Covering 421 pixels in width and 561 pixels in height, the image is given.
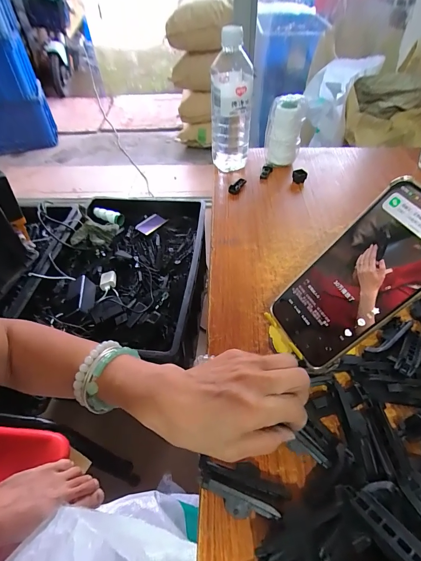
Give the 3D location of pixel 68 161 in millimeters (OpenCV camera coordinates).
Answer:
(-948, -796, 2036)

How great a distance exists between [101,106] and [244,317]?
8.685ft

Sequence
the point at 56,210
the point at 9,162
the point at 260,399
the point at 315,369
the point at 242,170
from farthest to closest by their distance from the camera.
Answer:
the point at 9,162
the point at 56,210
the point at 242,170
the point at 315,369
the point at 260,399

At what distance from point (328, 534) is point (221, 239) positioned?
1.152 ft

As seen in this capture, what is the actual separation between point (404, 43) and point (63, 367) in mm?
1915

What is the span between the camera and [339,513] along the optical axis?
0.677ft

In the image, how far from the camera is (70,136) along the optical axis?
2233mm

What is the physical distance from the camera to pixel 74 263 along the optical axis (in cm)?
91.7

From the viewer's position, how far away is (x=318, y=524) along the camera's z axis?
8.10 inches

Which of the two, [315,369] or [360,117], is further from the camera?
[360,117]

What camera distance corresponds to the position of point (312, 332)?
0.938 feet

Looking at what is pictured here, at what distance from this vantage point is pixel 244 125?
530 millimetres

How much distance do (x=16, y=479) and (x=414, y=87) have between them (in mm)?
1233

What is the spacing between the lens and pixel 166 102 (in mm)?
2448

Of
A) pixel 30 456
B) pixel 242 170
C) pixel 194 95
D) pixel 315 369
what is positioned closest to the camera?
pixel 315 369

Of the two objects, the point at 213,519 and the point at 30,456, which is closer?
the point at 213,519

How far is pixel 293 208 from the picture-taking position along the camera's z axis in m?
0.522

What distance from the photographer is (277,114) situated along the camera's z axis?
0.548 meters

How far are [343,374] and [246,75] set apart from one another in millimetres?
470

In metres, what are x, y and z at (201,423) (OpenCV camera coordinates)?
(-0.006, 0.103, 0.218)

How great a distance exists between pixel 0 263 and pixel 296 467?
761mm

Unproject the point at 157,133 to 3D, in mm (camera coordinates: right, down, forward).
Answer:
(-396, -1102, 2282)
